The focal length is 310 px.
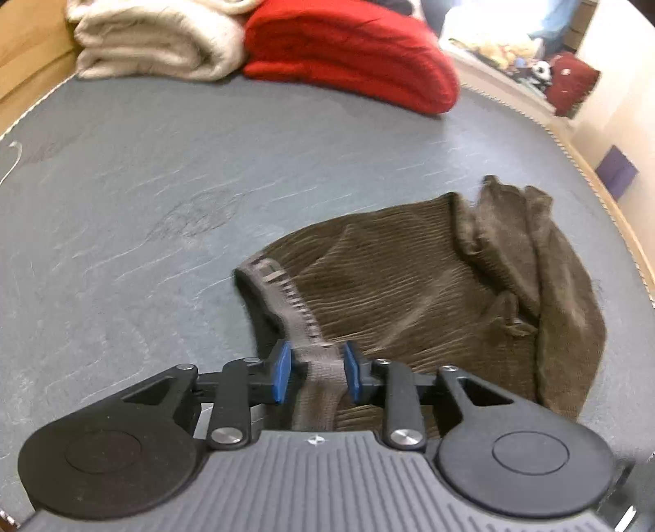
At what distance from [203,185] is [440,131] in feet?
2.013

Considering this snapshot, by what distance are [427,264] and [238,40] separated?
0.652 meters

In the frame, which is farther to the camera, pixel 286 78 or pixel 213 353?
pixel 286 78

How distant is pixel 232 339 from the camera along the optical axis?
0.301 meters

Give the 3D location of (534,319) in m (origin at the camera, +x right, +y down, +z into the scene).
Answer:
(0.330, 0.069, 0.372)

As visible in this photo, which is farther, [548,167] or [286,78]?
[548,167]

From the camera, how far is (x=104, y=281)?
30.2cm

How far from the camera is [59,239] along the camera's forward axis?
0.315 metres

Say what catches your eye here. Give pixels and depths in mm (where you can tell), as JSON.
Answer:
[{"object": "brown ribbed corduroy pants", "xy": [430, 294], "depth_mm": 362}, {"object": "folded cream blanket", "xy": [155, 45], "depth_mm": 523}, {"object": "folded red knit garment", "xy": [352, 53], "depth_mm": 589}, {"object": "grey striped elastic waistband", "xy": [294, 303]}]

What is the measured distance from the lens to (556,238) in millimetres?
460

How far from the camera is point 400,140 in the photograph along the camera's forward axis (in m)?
0.610

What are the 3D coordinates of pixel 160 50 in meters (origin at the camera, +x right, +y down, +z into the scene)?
(-0.402, -0.574, 0.539)

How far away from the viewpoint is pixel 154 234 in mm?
351

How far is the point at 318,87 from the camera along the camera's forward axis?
2.263ft

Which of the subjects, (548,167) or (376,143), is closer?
(376,143)

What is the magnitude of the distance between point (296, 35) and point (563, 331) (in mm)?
805

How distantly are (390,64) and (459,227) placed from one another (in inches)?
18.65

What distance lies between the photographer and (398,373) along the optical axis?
0.095 metres
